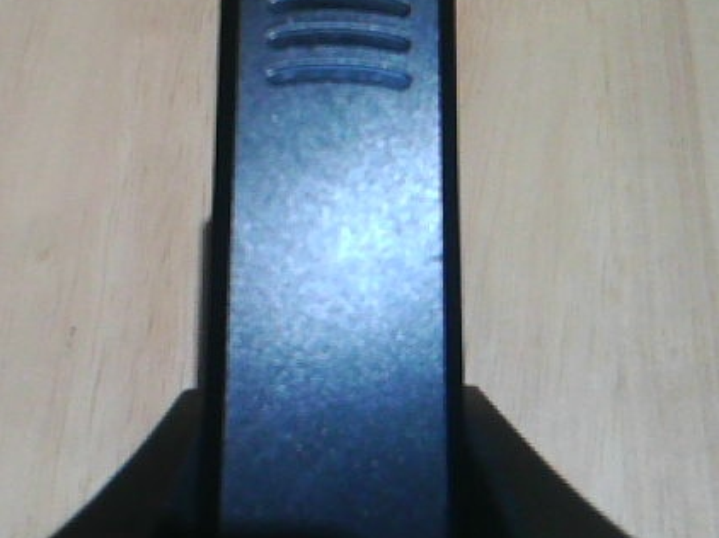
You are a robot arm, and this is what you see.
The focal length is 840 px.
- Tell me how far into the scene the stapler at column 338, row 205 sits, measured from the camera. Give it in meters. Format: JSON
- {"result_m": 0.100}
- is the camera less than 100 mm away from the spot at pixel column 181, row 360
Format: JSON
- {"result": false}
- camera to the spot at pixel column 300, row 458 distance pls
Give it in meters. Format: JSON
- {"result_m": 0.091}
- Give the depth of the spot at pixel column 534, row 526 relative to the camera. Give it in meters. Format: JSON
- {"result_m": 0.081}
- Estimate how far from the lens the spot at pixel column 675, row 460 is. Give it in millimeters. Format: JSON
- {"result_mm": 176}
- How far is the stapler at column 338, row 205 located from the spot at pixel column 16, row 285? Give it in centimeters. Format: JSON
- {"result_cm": 12.3}
